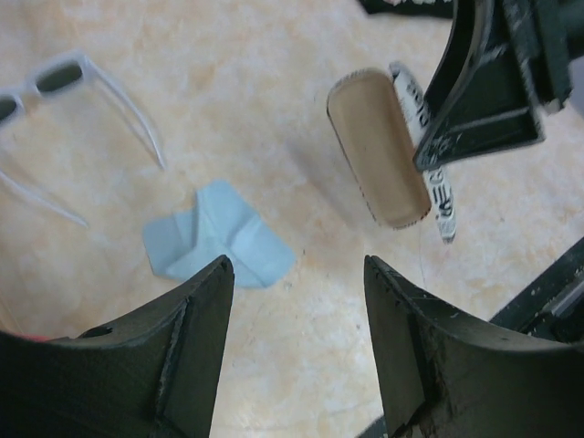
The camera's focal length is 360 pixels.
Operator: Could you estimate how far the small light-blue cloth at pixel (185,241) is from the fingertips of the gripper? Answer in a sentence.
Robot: From the fingertips, the distance to the small light-blue cloth at pixel (185,241) comes to 26.2 cm.
